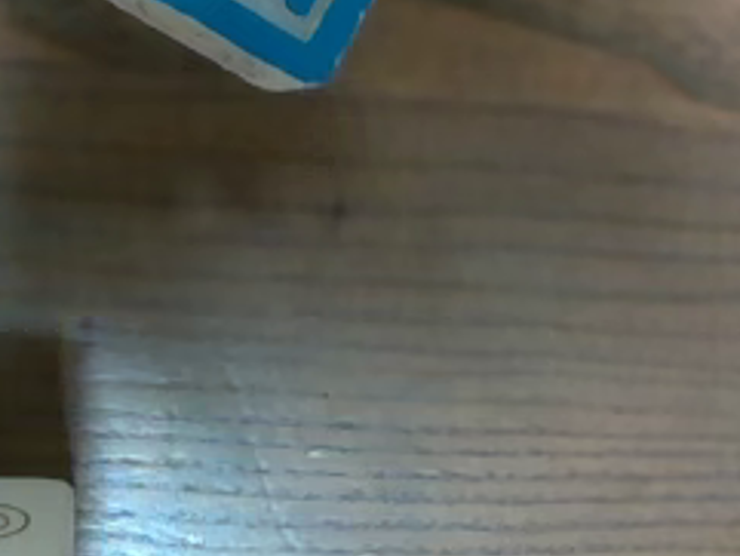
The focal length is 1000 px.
- Can you tell me which is farther away, the spot at column 563, row 480 or the spot at column 296, row 13?
= spot at column 563, row 480
- If I'm looking through this camera, how far away is the wooden table seen at column 655, row 434 (m)? A rough figure will do. Leave out the unit.
= 0.16
- Depth estimate for the spot at column 305, row 419, please. (in m) A rough figure will do. Leave out the unit.
= 0.14
- The spot at column 419, row 514 is how far from the camera (m)? A rough figure will do. Leave out the unit.
= 0.15
- Looking at this photo, what's the depth of the spot at column 557, row 191 (m)? A rough figure will do. Leave out the unit.
= 0.15
- How far off is the spot at column 357, row 413 from whoever took this picture (m)? A rough figure will do. Leave out the unit.
= 0.15
- Is the spot at column 357, row 182 more distant from the camera than 0.07 meters? Return a boolean.
= true
- Distance between the wooden table seen at column 655, row 434 and the spot at column 305, row 419 please
(in m) A rough figure will do. Leave out the unit.
= 0.05
